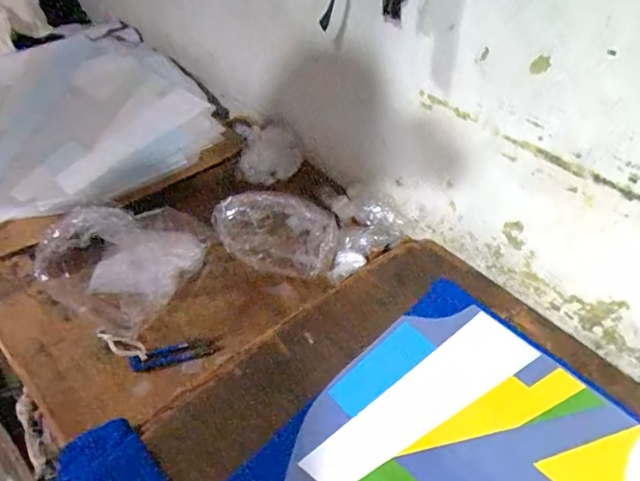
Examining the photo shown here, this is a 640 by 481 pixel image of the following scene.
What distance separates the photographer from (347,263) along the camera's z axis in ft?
2.562

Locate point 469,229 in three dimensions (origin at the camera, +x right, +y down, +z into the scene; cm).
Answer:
(23.6, -1.7, 76.9)

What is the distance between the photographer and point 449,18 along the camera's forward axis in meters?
0.605

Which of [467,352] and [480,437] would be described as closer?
[480,437]

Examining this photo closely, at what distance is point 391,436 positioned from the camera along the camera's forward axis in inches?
23.04

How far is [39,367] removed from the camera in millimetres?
652

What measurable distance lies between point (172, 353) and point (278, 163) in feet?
1.349

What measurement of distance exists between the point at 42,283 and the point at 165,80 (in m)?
0.527

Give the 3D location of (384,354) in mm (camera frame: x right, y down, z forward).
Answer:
(87, 153, 658)

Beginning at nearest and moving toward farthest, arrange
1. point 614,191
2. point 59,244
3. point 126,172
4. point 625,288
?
point 614,191
point 625,288
point 59,244
point 126,172

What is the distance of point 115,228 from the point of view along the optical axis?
2.308ft

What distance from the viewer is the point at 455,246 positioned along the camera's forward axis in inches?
32.01

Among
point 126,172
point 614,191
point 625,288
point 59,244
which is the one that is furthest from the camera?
point 126,172

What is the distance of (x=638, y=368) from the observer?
670 mm

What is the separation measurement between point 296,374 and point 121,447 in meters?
0.226

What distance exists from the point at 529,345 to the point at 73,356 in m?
0.633

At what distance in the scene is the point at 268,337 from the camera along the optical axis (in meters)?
0.694

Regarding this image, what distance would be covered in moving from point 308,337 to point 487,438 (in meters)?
0.261

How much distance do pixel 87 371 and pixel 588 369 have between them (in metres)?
0.685

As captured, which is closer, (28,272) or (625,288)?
(625,288)

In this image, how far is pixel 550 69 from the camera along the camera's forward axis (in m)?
0.553

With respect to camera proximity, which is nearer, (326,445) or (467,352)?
(326,445)

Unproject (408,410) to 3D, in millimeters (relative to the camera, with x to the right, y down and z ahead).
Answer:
(112, 213, 612)
